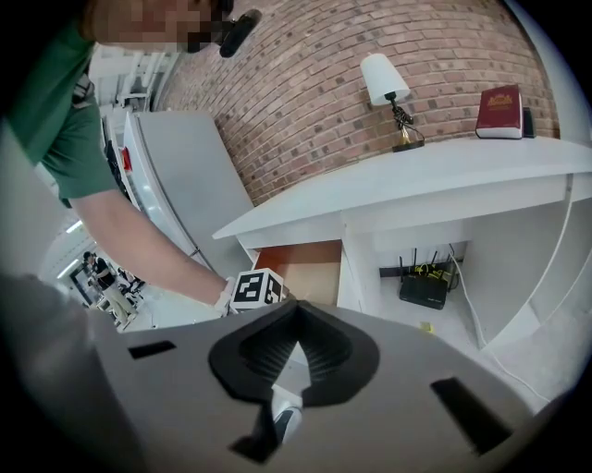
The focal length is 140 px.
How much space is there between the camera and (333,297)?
0.335 metres

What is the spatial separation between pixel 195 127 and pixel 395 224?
110.1cm

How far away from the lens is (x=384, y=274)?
80.8 centimetres

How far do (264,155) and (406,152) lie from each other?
2.524 ft

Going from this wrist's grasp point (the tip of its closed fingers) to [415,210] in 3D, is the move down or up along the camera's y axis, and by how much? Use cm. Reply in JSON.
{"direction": "up", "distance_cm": 8.7}

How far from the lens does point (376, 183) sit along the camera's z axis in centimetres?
17.4

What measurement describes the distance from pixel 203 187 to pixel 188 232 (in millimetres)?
269

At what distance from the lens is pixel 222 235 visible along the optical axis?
33.0 centimetres

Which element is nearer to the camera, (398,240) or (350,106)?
(350,106)

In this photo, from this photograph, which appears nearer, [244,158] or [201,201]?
[201,201]

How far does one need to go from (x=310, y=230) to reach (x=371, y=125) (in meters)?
0.621

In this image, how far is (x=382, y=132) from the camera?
0.495m

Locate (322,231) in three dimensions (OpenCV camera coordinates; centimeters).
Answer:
(4.8, -0.2, 26.3)

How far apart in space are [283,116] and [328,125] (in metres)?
0.260

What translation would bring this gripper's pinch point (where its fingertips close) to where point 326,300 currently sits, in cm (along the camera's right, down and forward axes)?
(8.2, 12.6, 23.4)

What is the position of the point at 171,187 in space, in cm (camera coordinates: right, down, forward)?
(-61.4, -21.8, 52.8)

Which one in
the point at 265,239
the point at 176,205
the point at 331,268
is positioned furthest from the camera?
the point at 176,205

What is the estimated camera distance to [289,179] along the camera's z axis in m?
0.830

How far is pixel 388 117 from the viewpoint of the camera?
1.467 ft

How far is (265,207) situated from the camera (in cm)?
43.3

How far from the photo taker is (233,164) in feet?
2.832

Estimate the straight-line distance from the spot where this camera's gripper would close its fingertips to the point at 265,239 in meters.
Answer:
0.260

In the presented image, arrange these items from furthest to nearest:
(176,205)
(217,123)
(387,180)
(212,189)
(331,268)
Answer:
1. (217,123)
2. (212,189)
3. (176,205)
4. (331,268)
5. (387,180)

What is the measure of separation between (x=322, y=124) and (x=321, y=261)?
655 millimetres

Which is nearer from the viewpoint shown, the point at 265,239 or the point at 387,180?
the point at 387,180

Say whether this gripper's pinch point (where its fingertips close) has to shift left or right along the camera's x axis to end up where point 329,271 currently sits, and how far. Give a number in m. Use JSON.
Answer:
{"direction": "right", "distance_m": 0.101}

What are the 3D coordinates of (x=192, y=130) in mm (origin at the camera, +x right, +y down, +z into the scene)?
(-631, -617, 613)
